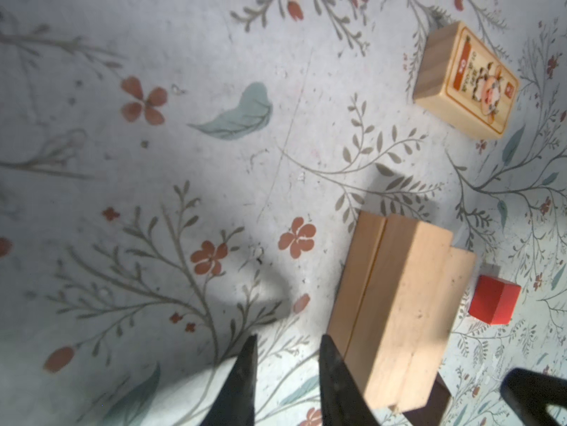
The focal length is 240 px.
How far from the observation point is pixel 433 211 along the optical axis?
13.7cm

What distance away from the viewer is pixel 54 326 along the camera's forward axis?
0.070 metres

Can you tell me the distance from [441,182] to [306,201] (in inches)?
3.47

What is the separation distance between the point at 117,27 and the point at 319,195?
8.0cm

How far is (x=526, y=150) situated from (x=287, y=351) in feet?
0.692

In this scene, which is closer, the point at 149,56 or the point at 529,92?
the point at 149,56

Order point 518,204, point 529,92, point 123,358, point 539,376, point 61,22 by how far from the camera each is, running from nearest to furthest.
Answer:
point 61,22 → point 123,358 → point 539,376 → point 529,92 → point 518,204

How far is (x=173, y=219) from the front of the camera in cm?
7.9

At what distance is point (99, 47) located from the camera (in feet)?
0.207

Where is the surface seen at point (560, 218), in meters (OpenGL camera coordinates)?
(0.264, -0.005, -0.222)

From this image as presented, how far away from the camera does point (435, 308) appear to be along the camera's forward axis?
0.104m

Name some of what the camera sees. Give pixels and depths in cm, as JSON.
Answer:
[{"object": "red cube", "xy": [494, 304], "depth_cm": 16.5}]

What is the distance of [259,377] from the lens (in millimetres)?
106

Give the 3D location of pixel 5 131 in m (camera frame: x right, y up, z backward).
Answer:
(-0.067, 0.018, -0.059)

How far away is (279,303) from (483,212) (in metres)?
0.155

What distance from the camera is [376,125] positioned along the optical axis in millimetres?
107

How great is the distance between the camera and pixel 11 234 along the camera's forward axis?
0.206 feet

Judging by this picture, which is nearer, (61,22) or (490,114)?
(61,22)
